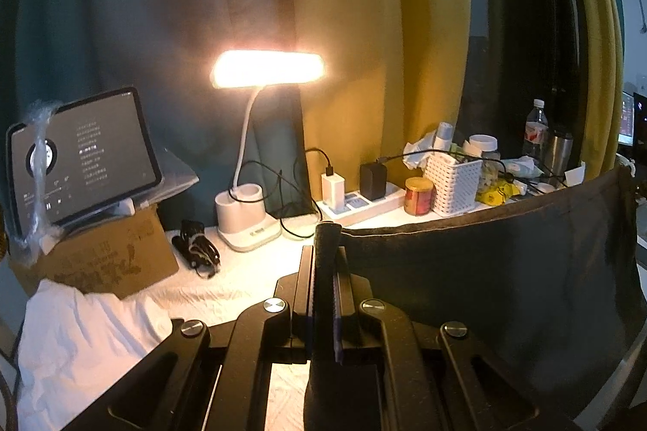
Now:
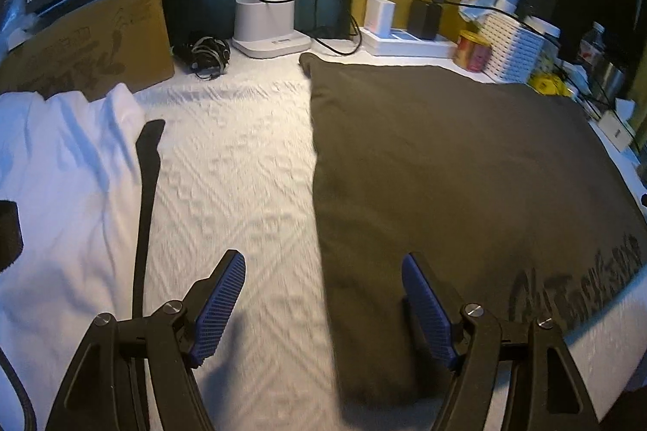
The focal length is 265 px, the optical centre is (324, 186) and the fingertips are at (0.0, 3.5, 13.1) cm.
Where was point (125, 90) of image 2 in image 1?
[152, 302]
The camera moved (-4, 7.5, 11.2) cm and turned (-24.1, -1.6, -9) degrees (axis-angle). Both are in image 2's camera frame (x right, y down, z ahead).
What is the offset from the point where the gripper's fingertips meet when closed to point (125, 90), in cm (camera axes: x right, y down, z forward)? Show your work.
Match in image 1: (152, 302)
Lens distortion: too large to triangulate
Depth by eye ≈ 16.7 cm
Right of the camera ≈ -17.0 cm
Down from the camera ≈ -8.2 cm
From the fingertips = (right, down, depth) - fingertips = (-17.0, -8.2, 16.7) - (0.0, 3.5, 13.1) = (-17.0, -11.7, 3.6) cm
Would the fingertips close on that exact spot? no
